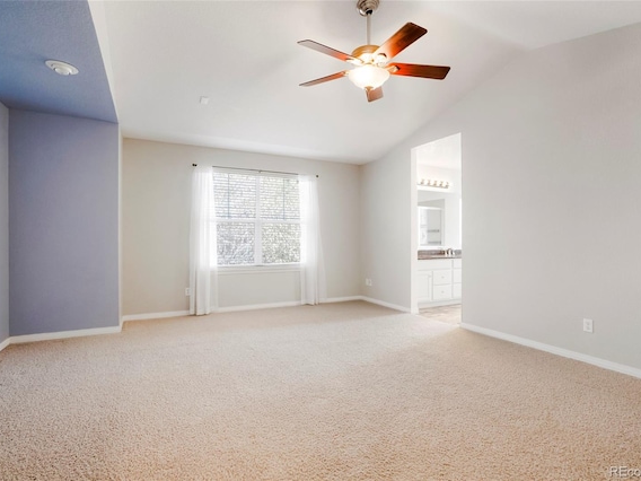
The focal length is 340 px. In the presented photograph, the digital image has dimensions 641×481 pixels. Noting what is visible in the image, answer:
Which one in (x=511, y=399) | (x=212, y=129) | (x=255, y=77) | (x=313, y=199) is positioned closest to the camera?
(x=511, y=399)

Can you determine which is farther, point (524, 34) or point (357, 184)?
point (357, 184)

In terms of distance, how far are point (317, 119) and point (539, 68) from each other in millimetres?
2441

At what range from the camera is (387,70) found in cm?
253

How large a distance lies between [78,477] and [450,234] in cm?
630

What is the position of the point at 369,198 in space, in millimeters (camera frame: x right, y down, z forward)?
(865, -749, 5993)

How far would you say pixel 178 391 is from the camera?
246cm

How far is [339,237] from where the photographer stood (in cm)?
607

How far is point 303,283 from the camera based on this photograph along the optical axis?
571 cm

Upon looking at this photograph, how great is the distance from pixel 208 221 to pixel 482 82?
3965mm

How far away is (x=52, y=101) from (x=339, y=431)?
3943mm

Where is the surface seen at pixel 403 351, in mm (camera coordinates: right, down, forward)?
(810, 1086, 3318)

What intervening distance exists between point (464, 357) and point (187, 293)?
3.73m

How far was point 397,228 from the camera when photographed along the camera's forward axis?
5.27m

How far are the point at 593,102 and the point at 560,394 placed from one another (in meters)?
2.47

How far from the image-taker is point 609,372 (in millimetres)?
2798

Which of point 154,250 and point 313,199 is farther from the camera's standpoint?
point 313,199

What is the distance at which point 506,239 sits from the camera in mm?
3703

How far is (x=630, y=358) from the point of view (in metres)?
2.75

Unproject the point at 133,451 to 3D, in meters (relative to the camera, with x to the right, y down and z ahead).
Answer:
(-0.96, 1.08, 1.75)

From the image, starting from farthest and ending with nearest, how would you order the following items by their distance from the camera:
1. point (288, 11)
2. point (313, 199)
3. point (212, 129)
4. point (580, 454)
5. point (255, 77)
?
point (313, 199) > point (212, 129) > point (255, 77) > point (288, 11) > point (580, 454)

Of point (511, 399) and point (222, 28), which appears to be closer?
point (511, 399)

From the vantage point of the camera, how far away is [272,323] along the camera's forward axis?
4.44 meters
